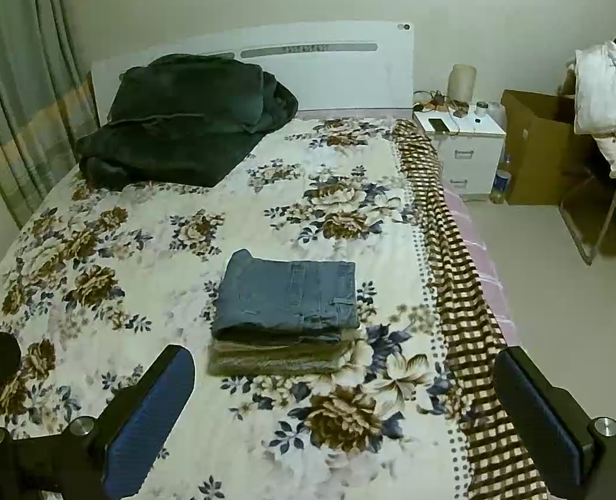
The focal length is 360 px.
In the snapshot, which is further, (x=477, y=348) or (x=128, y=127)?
(x=128, y=127)

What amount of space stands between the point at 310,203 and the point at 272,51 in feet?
3.40

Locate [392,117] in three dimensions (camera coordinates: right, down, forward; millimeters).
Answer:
(413, -665, 1706)

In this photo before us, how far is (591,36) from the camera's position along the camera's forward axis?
4.737 ft

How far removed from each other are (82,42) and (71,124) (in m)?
0.51

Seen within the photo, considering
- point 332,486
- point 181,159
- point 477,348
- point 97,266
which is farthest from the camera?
point 181,159

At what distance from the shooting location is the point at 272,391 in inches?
28.76

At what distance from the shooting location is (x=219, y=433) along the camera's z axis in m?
0.67

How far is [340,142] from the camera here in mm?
1519

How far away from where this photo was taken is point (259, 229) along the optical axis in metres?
1.12

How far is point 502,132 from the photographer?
1641 mm

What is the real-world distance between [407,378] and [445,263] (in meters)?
0.36

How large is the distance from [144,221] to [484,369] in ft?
3.70

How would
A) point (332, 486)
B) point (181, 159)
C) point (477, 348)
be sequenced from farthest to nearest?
point (181, 159) > point (477, 348) > point (332, 486)

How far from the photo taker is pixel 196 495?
570 mm

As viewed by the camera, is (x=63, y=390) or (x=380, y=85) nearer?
(x=63, y=390)

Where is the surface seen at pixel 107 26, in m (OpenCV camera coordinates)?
(-1.193, -1.256, 1.572)

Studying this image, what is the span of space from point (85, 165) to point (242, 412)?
1.36 metres

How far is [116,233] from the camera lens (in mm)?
1149

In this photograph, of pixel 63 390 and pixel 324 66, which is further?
pixel 324 66

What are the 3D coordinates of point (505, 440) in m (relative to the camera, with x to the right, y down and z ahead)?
(0.385, 0.387, 0.579)

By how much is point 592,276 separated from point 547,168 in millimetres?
661

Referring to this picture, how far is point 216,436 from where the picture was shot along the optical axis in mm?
661
